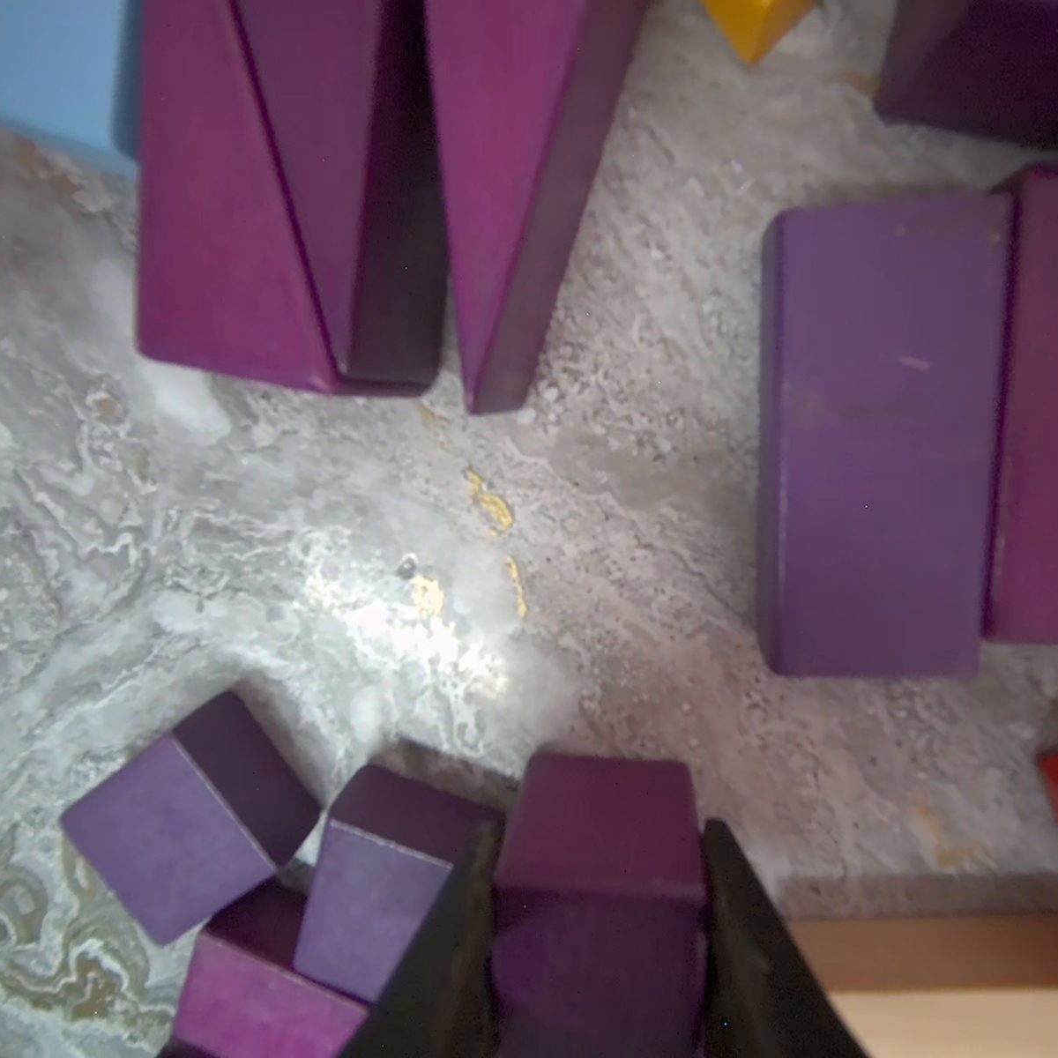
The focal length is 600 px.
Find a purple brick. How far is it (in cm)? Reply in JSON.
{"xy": [888, 277], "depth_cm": 7.7}
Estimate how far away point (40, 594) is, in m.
0.11
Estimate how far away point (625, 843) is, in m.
0.09
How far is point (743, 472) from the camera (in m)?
0.10
